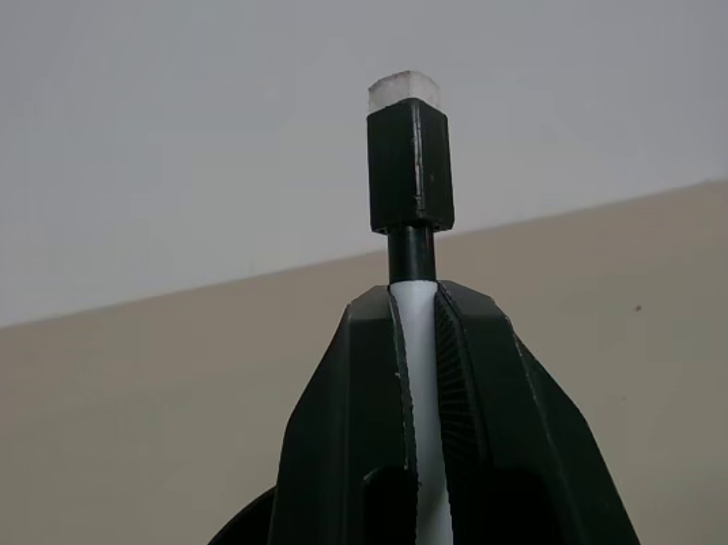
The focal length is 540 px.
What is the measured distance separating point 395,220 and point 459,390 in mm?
41

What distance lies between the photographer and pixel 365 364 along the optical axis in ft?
0.228

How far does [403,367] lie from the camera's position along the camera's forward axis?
72 mm

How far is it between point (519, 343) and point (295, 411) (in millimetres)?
31

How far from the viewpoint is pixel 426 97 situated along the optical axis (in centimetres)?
10.6

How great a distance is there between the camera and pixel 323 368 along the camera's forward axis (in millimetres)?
73

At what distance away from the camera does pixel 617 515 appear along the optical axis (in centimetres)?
5.8

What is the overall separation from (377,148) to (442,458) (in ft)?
0.197

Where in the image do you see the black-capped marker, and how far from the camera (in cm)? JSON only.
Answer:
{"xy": [408, 185], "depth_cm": 10.2}

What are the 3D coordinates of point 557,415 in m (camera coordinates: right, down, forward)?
(0.023, 0.017, 0.065)

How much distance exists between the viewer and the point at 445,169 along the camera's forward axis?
10.8 centimetres

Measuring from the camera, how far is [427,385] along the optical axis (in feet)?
0.285

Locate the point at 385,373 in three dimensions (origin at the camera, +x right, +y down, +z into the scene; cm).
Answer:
(0.3, 1.3, 6.8)

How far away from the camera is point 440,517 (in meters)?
0.079
